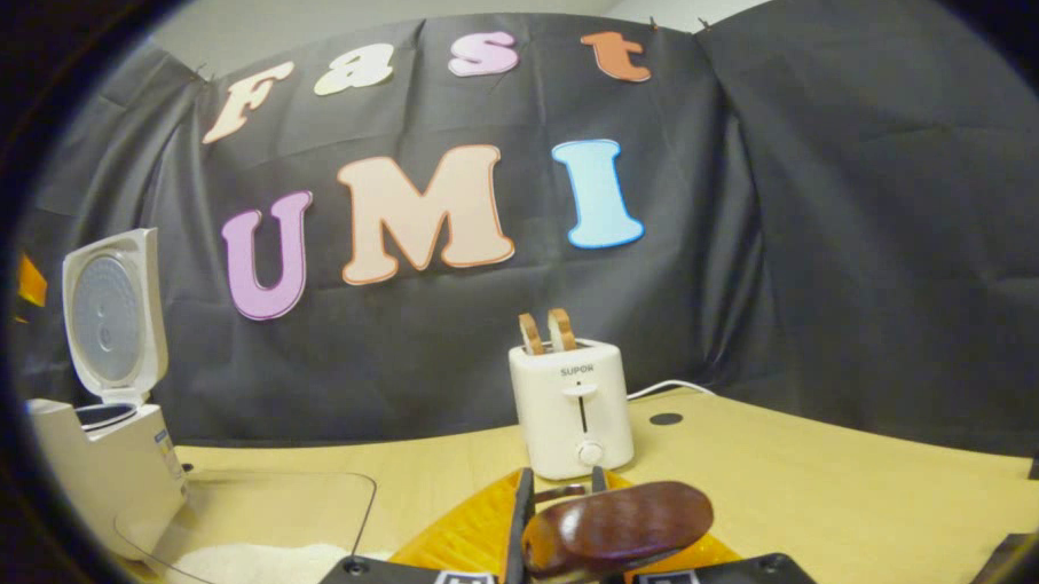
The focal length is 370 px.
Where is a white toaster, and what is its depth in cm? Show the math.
Position in the image: (573, 408)
Edges: (518, 416), (625, 401)
Apparent size = sqrt((625 - 518)^2 + (416 - 401)^2) = 108 px
True size: about 12.0 cm
Distance = focal length * true size / apparent size = 370 * 12.0 / 108 = 41.1 cm
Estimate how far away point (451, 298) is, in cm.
70.6
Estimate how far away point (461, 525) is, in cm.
9.8
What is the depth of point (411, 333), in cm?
68.6
